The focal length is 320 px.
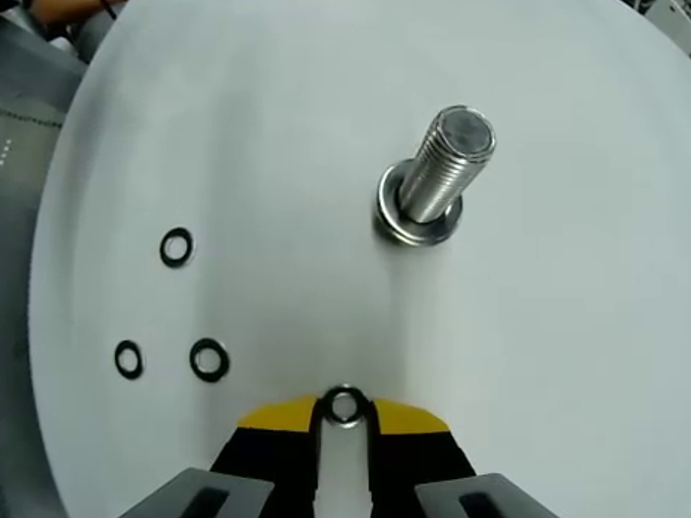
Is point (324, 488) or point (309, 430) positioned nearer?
point (309, 430)

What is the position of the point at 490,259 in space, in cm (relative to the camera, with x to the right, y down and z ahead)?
(6.7, 0.0, 13.6)

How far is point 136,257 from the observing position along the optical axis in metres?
0.13

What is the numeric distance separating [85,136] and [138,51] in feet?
0.26

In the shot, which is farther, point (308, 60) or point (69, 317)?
point (308, 60)

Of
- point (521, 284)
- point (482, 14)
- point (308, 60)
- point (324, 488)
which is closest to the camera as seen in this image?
point (324, 488)

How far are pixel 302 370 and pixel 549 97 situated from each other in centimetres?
22.5

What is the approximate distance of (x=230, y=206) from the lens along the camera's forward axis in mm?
137

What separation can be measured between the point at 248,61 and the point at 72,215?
140mm

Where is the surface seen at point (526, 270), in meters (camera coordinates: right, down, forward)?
(0.087, 0.005, 0.136)

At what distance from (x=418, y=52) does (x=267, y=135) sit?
0.354 ft

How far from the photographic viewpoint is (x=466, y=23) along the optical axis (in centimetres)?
17.4

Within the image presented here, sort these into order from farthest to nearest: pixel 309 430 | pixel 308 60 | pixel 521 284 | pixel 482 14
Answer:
pixel 482 14, pixel 308 60, pixel 521 284, pixel 309 430

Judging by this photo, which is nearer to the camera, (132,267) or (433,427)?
(433,427)

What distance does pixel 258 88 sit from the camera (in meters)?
0.15

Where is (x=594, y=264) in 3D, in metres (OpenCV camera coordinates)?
(0.141, 0.003, 0.139)

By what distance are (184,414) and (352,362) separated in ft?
0.26

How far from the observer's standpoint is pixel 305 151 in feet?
0.47

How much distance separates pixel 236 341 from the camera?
125mm

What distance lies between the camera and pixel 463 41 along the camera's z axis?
168 millimetres

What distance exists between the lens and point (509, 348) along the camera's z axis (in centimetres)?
12.8

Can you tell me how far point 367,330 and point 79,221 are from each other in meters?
0.17

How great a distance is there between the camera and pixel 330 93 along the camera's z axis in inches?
6.00
